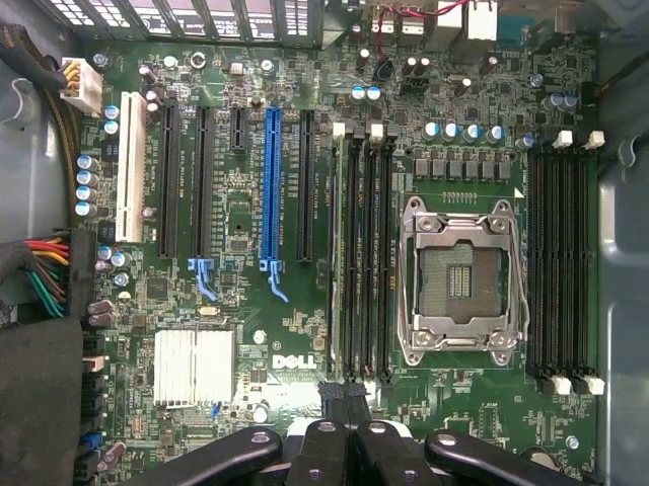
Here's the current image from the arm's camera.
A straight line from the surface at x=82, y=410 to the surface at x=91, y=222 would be 10.9cm long.
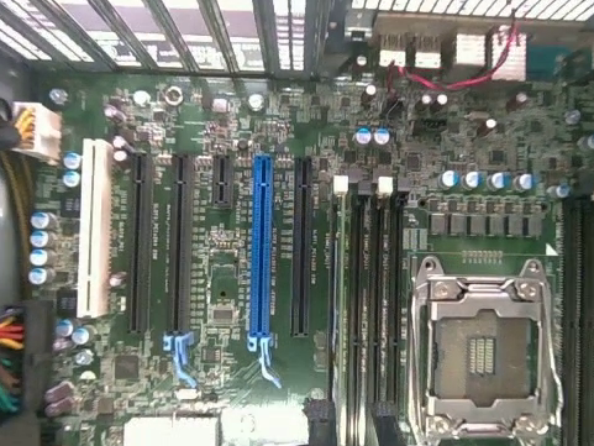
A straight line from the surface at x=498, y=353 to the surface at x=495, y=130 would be 11.9cm long.
